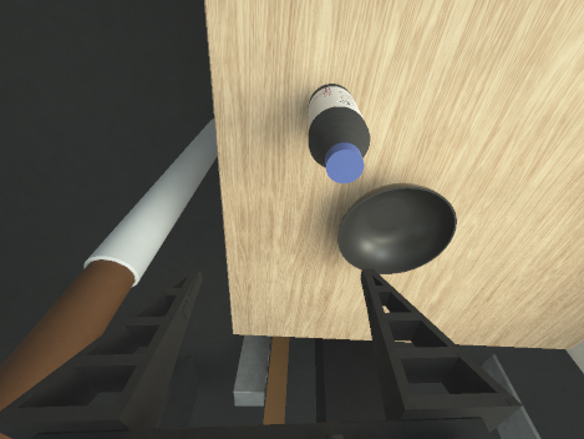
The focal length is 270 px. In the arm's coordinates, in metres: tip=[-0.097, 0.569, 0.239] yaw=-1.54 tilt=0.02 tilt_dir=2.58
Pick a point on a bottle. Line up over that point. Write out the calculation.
Bottle: at (338, 132)
Where the gripper would land: (299, 105)
Offset right in the picture ≈ 0.036 m
Offset up in the picture ≈ 0.015 m (as if seen from straight overhead; perspective puts the point's pixel below the landing spot)
Picture right, in the arm's axes = (cos(yaw), sin(yaw)) = (cos(-1.54), sin(-1.54)) = (0.031, -1.000)
Picture up, in the arm's axes = (-sin(yaw), cos(yaw)) = (1.000, 0.031)
Move = offset right × picture right + offset up × picture up = 0.036 × (0.031, -1.000) + 0.015 × (1.000, 0.031) = (0.016, -0.036) m
Target = tip + move = (-0.097, 0.569) + (0.016, -0.036) = (-0.081, 0.533) m
Length of the move = √(0.016² + (-0.036)²) = 0.039 m
Lined up before the move (within 0.02 m)? 0.039 ≥ 0.02, so no
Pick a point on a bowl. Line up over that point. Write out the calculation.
Bowl: at (396, 228)
Where the gripper would land: (299, 105)
Offset right in the picture ≈ 0.164 m
Offset up in the picture ≈ -0.200 m
Picture right, in the arm's axes = (cos(yaw), sin(yaw)) = (cos(-1.54), sin(-1.54)) = (0.031, -1.000)
Picture up, in the arm's axes = (-sin(yaw), cos(yaw)) = (1.000, 0.031)
Move = offset right × picture right + offset up × picture up = 0.164 × (0.031, -1.000) + (-0.200) × (1.000, 0.031) = (-0.195, -0.170) m
Target = tip + move = (-0.097, 0.569) + (-0.195, -0.170) = (-0.292, 0.399) m
Length of the move = √((-0.195)² + (-0.170)²) = 0.259 m
Lined up before the move (within 0.02 m)? 0.259 ≥ 0.02, so no
